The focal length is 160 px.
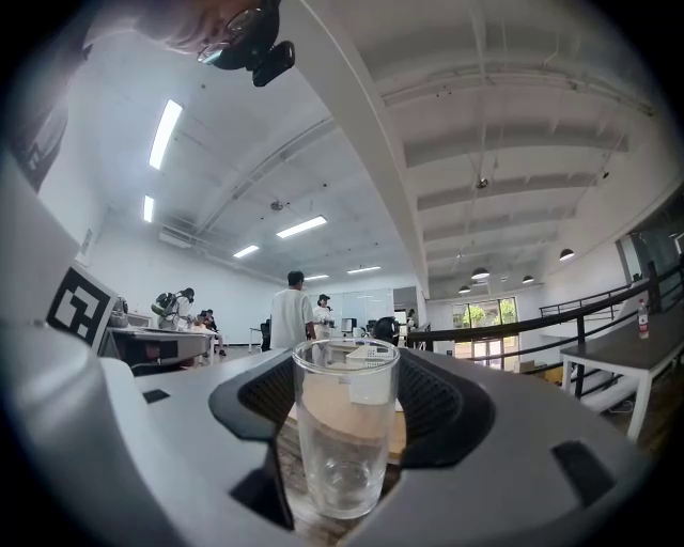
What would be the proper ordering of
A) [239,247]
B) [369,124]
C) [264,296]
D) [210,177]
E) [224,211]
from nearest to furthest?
[369,124]
[210,177]
[224,211]
[239,247]
[264,296]

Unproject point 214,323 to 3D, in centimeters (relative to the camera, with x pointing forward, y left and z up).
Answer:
(389.9, 389.2, -152.6)

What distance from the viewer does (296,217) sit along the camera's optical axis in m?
4.051

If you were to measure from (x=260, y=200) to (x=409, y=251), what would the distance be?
3.379 m

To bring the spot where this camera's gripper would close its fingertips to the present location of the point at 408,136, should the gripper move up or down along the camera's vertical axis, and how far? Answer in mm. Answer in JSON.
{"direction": "up", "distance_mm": 2141}

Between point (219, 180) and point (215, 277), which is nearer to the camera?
point (219, 180)

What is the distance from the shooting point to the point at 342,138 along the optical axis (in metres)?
2.068

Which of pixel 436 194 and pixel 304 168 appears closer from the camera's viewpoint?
pixel 304 168

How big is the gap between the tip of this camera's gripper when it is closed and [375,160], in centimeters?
123.4

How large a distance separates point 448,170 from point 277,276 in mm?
6533

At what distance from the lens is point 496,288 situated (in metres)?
4.890

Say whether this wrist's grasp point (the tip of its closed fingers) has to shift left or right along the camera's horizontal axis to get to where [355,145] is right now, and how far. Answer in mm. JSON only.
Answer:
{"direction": "right", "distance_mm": 66}

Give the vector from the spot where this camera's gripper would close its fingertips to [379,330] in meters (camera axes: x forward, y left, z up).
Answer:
(1.224, -0.297, -0.455)

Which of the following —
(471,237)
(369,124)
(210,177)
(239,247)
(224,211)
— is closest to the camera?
(369,124)

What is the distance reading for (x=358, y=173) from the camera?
2.757 m

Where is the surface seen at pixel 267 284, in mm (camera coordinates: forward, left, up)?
(6391, 3283, -551)

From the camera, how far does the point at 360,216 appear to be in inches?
160.20

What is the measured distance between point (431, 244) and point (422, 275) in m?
2.021

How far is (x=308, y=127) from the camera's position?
1.736m

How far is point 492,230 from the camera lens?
370.3 centimetres

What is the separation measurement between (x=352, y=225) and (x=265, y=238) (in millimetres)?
2907

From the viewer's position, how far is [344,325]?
534.0 cm

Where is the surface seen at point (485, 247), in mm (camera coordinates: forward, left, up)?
(4776, -5050, 880)

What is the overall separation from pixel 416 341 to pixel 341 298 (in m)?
5.473

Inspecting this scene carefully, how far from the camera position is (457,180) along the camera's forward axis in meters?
2.725

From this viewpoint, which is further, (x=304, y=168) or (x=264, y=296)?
(x=264, y=296)

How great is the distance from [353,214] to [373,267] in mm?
2168
